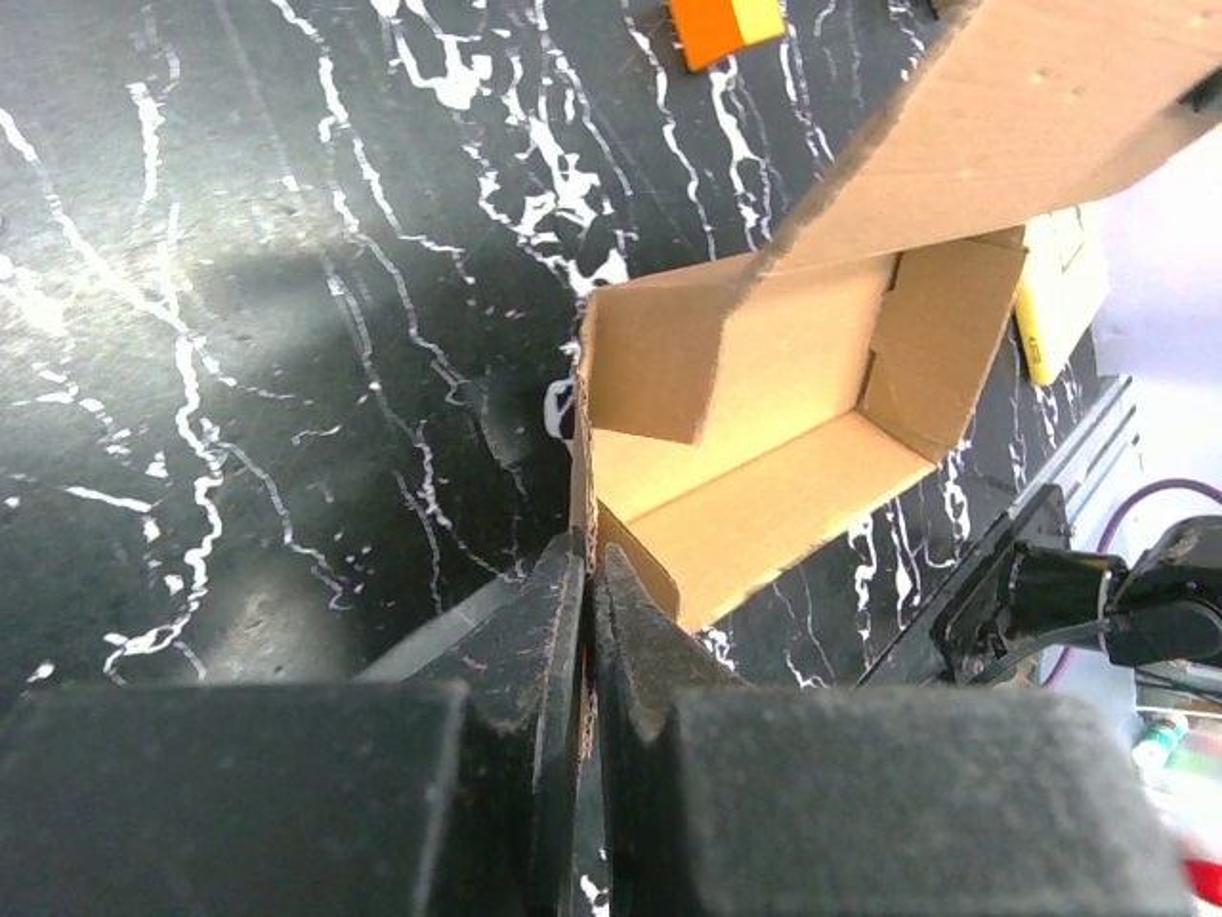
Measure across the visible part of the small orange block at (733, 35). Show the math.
Physical size: about 4.0 cm
Opposite edges: (678, 35), (781, 35)
Size in the image = 781 - 678 = 103 px
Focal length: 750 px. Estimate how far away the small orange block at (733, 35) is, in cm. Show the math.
Distance from the camera = focal length * physical size / size in the image = 750 * 4.0 / 103 = 29.1 cm
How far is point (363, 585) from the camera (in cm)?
21.9
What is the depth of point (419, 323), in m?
0.228
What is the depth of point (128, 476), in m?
0.180
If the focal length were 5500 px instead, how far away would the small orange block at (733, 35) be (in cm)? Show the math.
Distance from the camera = focal length * physical size / size in the image = 5500 * 4.0 / 103 = 213.6 cm
